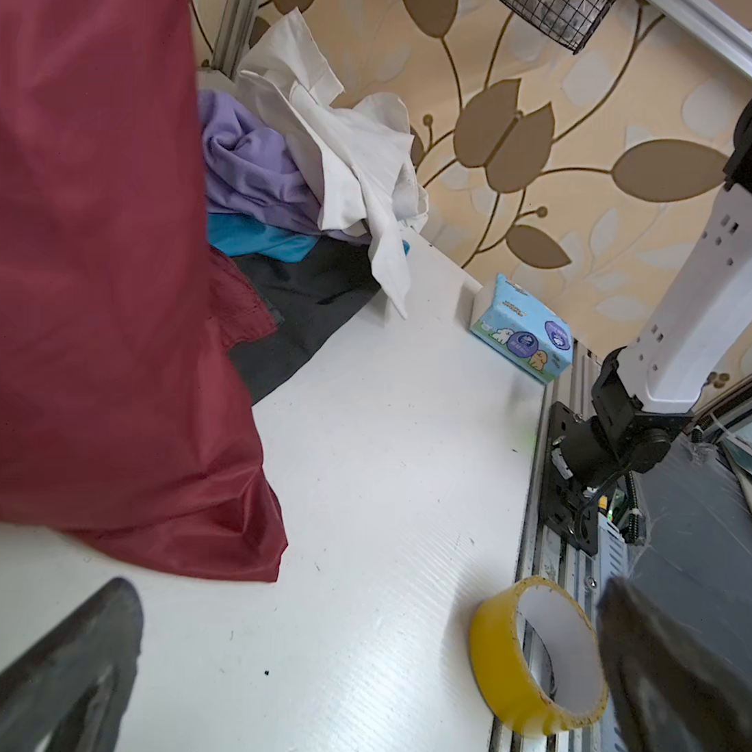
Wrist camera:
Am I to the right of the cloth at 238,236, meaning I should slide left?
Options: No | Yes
Yes
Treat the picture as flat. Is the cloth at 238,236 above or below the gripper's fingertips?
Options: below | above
above
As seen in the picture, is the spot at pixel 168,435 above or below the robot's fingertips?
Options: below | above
above
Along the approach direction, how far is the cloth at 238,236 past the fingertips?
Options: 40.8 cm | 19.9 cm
40.8 cm
